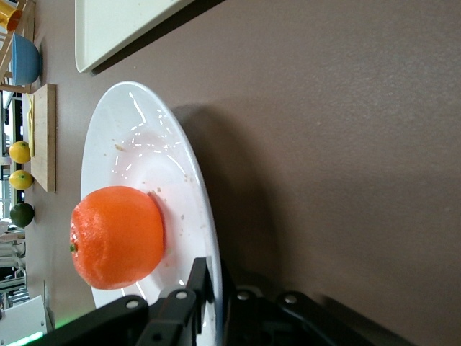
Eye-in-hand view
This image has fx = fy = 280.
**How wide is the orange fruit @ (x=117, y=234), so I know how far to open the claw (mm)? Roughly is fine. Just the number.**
63

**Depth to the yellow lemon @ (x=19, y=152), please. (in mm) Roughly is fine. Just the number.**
882

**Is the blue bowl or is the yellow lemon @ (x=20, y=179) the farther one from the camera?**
yellow lemon

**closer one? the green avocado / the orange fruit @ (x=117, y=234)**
orange fruit

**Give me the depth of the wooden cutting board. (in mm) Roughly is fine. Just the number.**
651

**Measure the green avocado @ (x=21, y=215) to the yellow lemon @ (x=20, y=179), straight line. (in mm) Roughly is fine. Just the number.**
122

